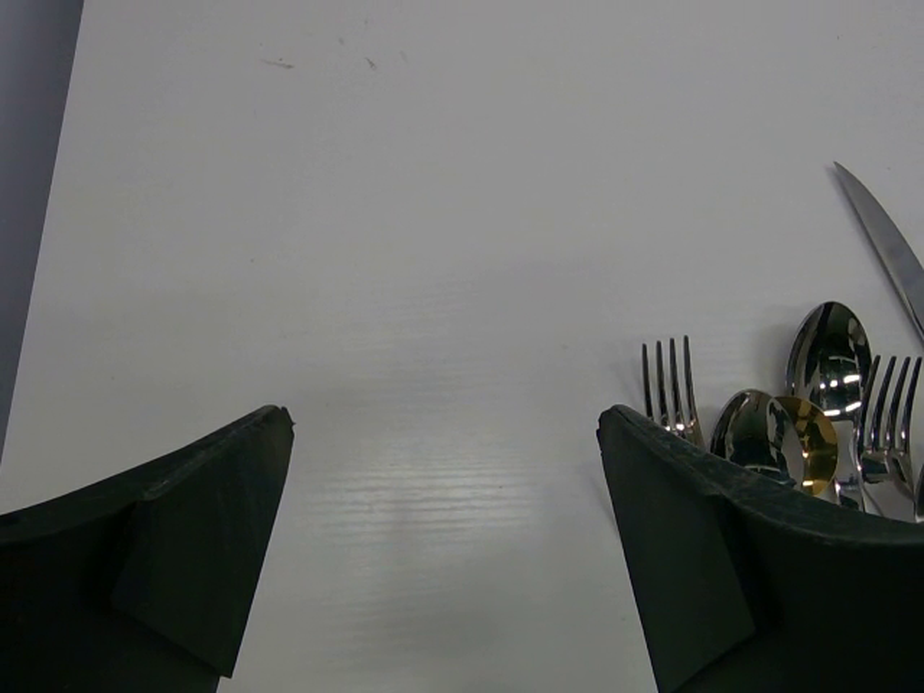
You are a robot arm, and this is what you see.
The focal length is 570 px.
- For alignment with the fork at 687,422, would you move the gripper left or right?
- right
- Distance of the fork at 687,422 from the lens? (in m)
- 0.260m
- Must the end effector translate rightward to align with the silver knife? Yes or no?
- yes
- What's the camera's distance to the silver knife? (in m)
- 0.281m
